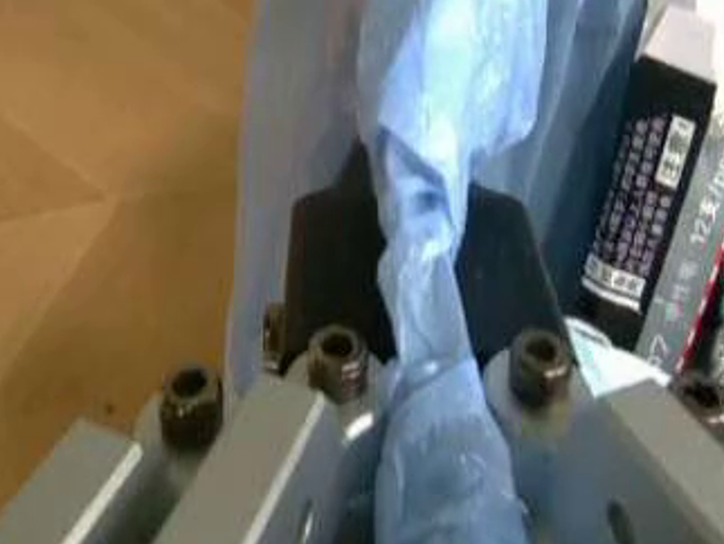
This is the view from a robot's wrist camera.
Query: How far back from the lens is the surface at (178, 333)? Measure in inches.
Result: 17.4 in, roughly.
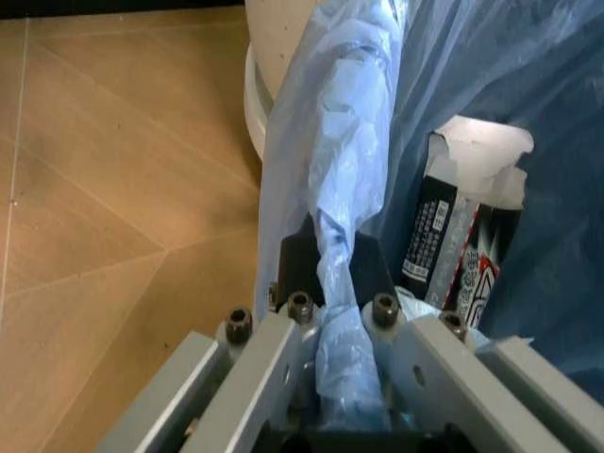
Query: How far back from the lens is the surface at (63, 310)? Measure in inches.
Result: 15.6 in, roughly.
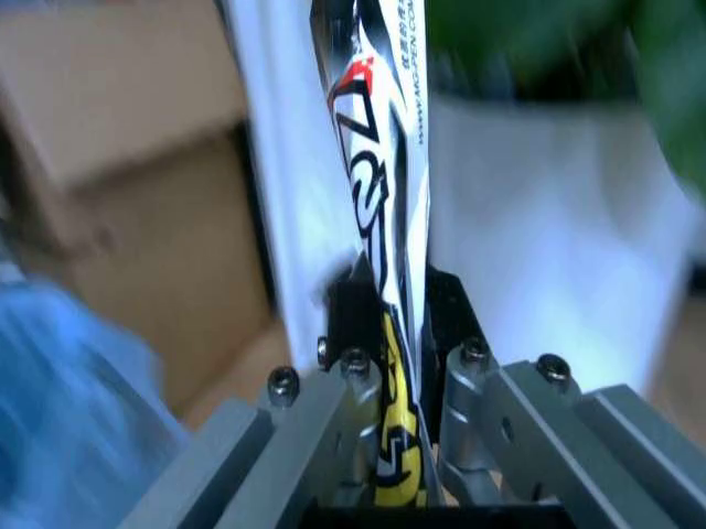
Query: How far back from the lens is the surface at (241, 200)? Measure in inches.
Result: 30.0 in, roughly.
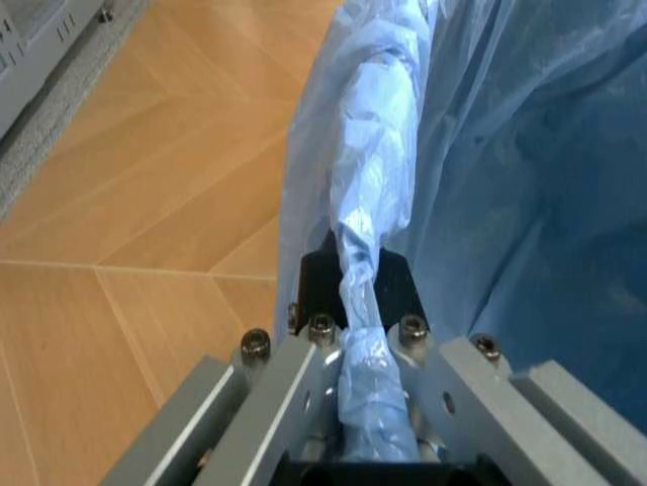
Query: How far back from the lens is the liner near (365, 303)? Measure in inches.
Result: 3.7 in, roughly.
